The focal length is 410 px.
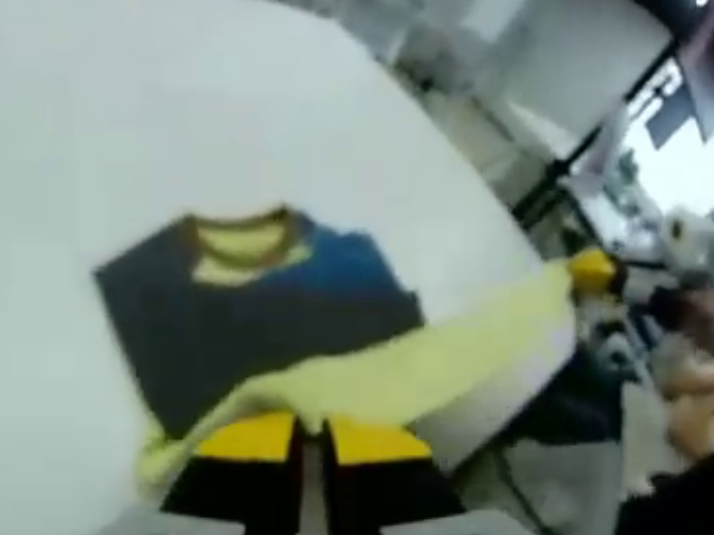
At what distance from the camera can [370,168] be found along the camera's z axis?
678mm

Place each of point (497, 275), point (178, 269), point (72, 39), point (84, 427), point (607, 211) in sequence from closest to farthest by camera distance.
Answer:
1. point (84, 427)
2. point (178, 269)
3. point (72, 39)
4. point (497, 275)
5. point (607, 211)

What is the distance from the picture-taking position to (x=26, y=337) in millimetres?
235

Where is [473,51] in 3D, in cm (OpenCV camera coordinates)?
(117.6, -203.3, 348.1)

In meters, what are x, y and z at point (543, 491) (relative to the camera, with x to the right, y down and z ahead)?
(0.205, 0.238, 0.363)

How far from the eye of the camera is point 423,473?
8.5 cm

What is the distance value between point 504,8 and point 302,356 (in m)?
4.72

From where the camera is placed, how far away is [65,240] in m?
0.30

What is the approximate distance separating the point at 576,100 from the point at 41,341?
526.0 centimetres

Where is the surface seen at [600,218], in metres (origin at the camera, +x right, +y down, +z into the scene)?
(0.620, -0.111, 0.914)

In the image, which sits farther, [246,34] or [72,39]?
[246,34]

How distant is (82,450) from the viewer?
220 mm

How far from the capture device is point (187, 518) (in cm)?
6.3

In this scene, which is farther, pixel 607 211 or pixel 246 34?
pixel 607 211

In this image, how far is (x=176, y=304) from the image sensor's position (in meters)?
0.33

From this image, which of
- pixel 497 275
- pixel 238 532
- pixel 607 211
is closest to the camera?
pixel 238 532

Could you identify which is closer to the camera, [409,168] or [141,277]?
[141,277]

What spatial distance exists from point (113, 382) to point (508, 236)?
780mm

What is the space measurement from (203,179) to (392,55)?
238.0 centimetres

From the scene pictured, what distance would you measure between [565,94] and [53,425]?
17.465 feet

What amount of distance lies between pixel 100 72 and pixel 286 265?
0.39 m

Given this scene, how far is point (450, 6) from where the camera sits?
3.73m

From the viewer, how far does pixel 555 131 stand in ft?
8.85
